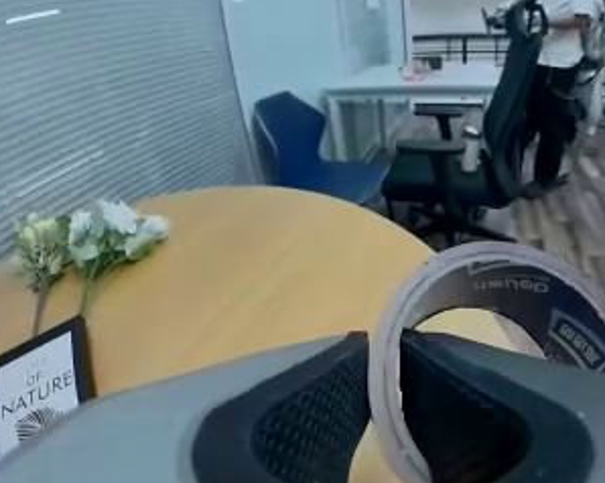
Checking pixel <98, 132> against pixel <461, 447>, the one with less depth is pixel <461, 447>.
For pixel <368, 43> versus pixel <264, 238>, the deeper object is pixel <368, 43>.
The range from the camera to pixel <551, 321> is 10.0 cm.
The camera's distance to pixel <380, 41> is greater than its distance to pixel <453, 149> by 141.4 cm.
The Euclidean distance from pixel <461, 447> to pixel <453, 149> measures 99.8 cm.
